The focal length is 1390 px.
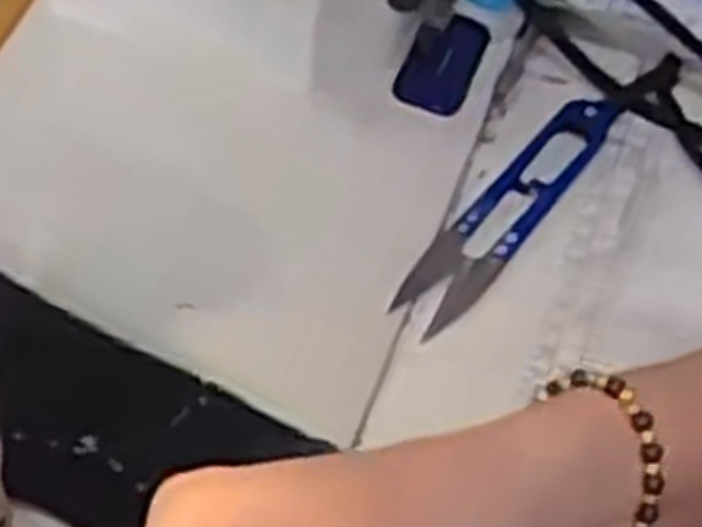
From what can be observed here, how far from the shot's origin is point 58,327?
1.496 feet

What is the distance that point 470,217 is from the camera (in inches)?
20.12

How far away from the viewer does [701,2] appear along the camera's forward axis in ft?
1.823

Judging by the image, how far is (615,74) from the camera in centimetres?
56.9

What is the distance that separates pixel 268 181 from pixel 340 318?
6.6cm

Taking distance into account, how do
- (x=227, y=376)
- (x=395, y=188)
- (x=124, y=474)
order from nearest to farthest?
(x=124, y=474) → (x=227, y=376) → (x=395, y=188)

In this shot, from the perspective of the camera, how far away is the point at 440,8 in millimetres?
552

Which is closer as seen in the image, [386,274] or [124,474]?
[124,474]

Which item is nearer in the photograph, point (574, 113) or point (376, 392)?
point (376, 392)

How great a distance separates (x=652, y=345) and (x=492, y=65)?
14.1 centimetres

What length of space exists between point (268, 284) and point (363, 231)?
0.148ft

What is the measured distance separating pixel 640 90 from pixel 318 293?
0.502ft

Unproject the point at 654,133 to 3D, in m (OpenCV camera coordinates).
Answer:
(0.117, -0.050, 0.535)

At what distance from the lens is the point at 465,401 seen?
0.472m

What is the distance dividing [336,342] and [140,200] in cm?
8.4

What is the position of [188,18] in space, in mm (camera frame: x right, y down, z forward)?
(-58, -87, 502)

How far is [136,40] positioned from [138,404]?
142mm

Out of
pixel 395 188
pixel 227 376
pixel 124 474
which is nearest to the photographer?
pixel 124 474

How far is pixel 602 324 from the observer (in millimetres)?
483

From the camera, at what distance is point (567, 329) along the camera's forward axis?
1.581 feet

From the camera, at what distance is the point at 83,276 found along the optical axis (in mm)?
464

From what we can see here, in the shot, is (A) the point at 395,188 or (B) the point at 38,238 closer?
(B) the point at 38,238

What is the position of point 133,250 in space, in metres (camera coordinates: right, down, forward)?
(-0.074, -0.004, 0.476)
